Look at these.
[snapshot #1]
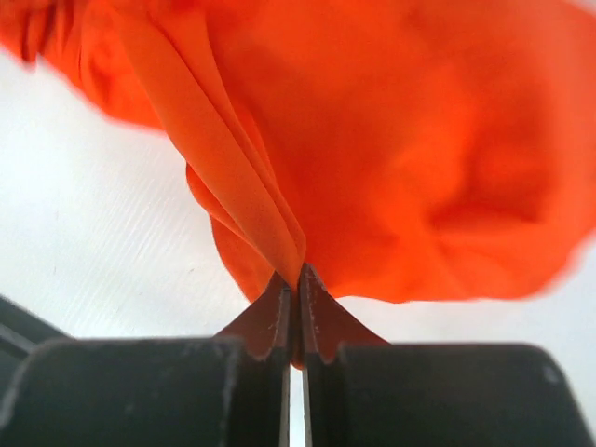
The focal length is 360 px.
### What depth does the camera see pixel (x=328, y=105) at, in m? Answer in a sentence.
Its depth is about 0.234 meters.

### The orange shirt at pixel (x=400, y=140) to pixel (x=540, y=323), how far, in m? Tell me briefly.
Just about 0.181 meters.

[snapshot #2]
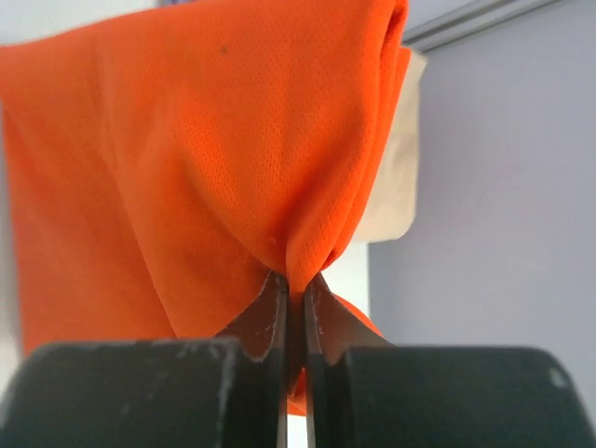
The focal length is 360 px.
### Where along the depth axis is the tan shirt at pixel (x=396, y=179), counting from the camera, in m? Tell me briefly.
0.385 meters, roughly.

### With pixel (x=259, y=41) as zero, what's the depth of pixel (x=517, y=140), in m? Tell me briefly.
Around 0.305 meters deeper.

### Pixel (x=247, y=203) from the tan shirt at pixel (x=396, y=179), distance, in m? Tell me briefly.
0.295 meters

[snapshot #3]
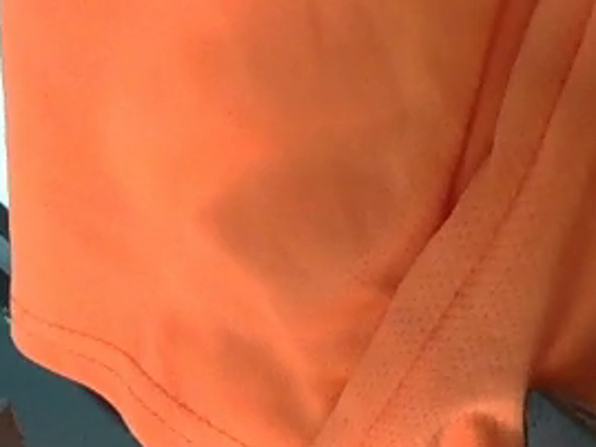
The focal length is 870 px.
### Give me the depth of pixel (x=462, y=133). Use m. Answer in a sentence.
It's 0.131 meters away.

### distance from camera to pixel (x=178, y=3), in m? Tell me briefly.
Estimated at 0.154 meters.

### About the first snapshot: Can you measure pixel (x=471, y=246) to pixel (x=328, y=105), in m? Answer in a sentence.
I get 0.132 meters.

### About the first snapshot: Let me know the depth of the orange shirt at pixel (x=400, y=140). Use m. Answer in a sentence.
Its depth is about 0.234 meters.

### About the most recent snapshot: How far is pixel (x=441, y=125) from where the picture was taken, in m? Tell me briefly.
Maybe 0.132 meters.

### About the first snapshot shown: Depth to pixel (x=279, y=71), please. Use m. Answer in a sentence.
Pixel (x=279, y=71) sits about 0.230 meters away.

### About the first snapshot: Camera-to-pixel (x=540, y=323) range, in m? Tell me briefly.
About 0.275 meters.

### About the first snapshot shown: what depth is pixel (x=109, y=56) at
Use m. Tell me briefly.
Somewhere near 0.223 meters.

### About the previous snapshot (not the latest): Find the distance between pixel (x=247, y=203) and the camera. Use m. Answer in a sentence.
It's 0.119 meters away.

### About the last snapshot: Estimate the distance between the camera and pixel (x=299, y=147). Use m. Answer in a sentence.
Pixel (x=299, y=147) sits about 0.148 meters away.

